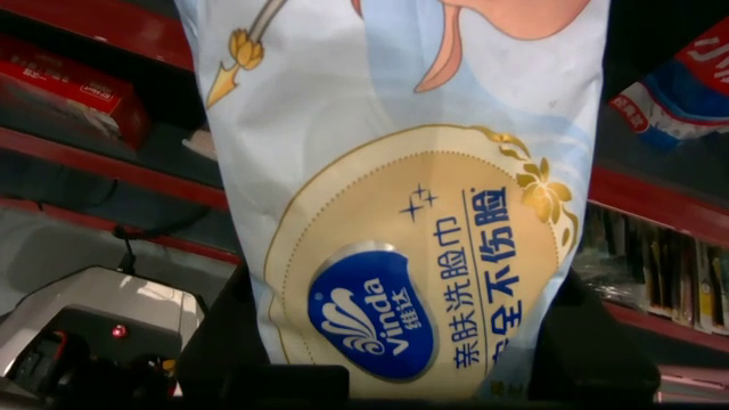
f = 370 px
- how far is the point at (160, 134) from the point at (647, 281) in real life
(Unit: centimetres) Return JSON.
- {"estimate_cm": 103.7}
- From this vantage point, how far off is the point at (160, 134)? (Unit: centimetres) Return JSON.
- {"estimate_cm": 69.2}
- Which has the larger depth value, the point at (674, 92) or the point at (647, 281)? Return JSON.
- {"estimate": "point at (647, 281)"}
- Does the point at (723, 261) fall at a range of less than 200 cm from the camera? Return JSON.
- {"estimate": true}
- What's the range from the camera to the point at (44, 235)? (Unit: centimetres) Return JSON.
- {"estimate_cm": 102.5}
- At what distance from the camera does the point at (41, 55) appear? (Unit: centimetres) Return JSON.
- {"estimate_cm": 56.4}
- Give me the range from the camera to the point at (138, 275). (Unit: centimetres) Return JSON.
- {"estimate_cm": 105.0}
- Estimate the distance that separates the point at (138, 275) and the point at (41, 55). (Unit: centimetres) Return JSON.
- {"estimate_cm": 66.3}
